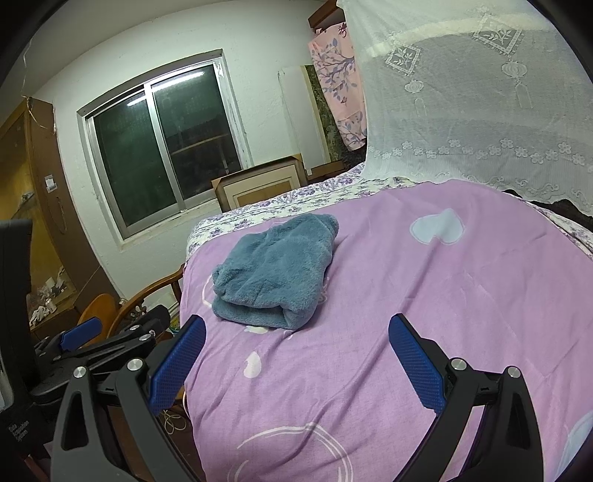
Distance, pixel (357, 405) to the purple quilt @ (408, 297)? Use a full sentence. The distance of pixel (357, 405) from the purple quilt @ (408, 297) is about 18.5 centimeters.
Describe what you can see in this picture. Gripper fingers with blue pads reach towards a bed with a purple cover and a folded blue-green fluffy cloth on it, in a room with a sliding window and a white lace curtain.
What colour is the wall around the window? The wall around the window is white.
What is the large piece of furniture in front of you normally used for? It is a bed, which is normally used for sleeping or resting.
